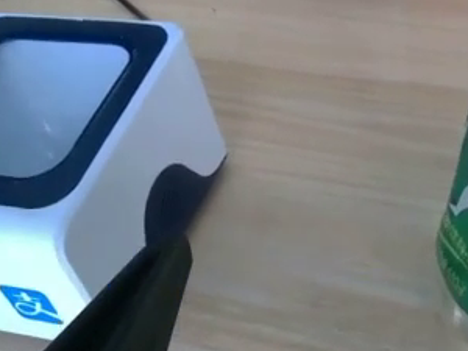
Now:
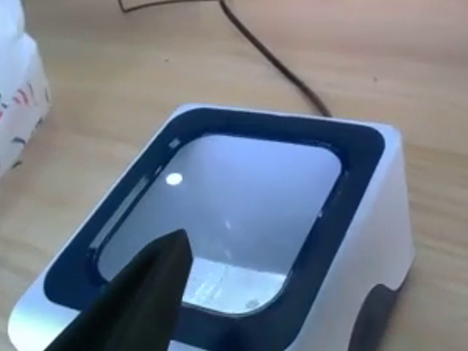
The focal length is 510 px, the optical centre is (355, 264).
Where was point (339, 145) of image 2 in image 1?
[128, 42]
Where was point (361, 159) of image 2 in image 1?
[144, 52]
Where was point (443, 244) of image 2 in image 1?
[261, 143]
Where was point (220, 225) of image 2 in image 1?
[37, 127]
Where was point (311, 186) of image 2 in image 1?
[109, 80]
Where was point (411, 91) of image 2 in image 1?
[246, 18]
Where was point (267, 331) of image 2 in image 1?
[48, 186]
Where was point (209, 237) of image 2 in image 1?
[25, 137]
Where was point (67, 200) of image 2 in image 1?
out of view
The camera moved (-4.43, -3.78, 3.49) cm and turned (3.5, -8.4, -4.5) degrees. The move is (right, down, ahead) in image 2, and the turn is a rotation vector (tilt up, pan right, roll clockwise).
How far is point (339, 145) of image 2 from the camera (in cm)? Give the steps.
Same point in image 1: (128, 42)
Lens distortion: small
Corrected for the turn = (128, 42) rotated by (-3.5, 8.4, 4.5) degrees = (232, 75)
Disparity in x = 232 − 339 = -107 px
Pixels from centre = 232 − 355 = -123 px
Depth = (focal length × move right − pixels from centre × move ahead) ÷ disparity = (510 × (-4.43) − (-123) × 3.49) ÷ (-107) = (-2259.3 − (-429.27)) ÷ (-107) = -1830.03 ÷ (-107) = 17.1 cm
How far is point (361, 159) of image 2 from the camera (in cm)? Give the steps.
Same point in image 1: (144, 52)
Lens distortion: small
Corrected for the turn = (144, 52) rotated by (-3.5, 8.4, 4.5) degrees = (245, 84)
Disparity in x = 245 − 361 = -116 px
Pixels from centre = 245 − 355 = -110 px
Depth = (focal length × move right − pixels from centre × move ahead) ÷ disparity = (510 × (-4.43) − (-110) × 3.49) ÷ (-116) = (-2259.3 − (-383.9)) ÷ (-116) = -1875.4 ÷ (-116) = 16.2 cm
